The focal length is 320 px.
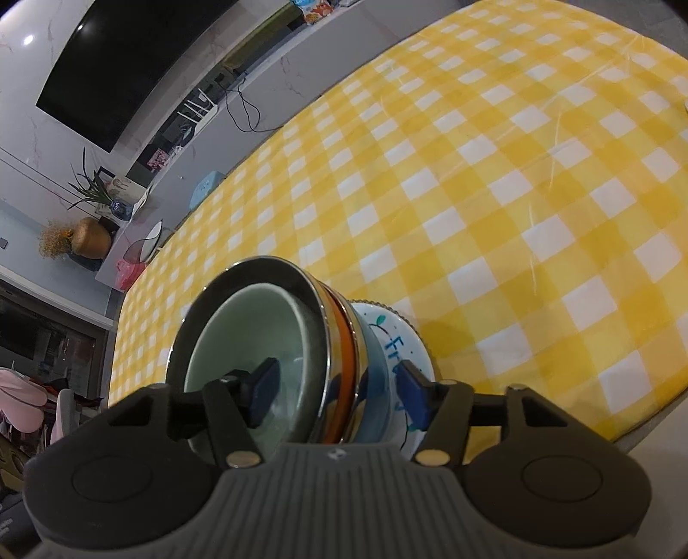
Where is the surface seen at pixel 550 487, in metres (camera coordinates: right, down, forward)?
(0.040, 0.037, 0.042)

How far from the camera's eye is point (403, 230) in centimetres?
24.8

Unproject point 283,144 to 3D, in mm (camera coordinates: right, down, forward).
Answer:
(-84, -220, 448)

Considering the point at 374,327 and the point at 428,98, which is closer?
the point at 374,327

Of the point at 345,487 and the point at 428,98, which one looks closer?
the point at 345,487

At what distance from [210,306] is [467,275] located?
15.9cm

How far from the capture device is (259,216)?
1.300 feet

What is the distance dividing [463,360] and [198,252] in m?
0.433

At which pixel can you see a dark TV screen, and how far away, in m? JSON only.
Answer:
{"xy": [129, 65], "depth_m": 1.079}

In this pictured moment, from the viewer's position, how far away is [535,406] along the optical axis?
0.072 metres

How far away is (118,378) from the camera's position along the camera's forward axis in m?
0.543

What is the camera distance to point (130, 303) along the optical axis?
64.4 cm

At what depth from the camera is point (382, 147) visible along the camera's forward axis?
30.5cm

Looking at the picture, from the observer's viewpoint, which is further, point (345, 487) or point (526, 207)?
point (526, 207)

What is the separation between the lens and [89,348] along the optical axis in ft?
6.953

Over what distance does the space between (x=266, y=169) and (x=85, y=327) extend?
2561 millimetres

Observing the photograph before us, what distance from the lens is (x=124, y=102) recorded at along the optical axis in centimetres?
123.7

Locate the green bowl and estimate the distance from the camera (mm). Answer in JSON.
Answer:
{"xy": [245, 327], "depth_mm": 151}

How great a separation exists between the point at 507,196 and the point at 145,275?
715 millimetres
